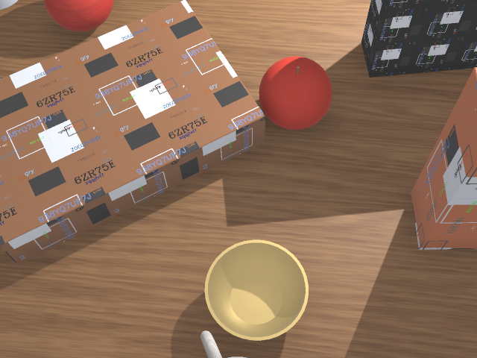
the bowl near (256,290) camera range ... 65.6 centimetres
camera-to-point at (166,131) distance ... 68.2 centimetres
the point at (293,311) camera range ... 63.1 centimetres
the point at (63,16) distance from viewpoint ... 76.8 centimetres
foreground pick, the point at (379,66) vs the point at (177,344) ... the point at (177,344)
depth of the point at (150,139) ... 67.8 centimetres
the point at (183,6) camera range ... 76.1 centimetres
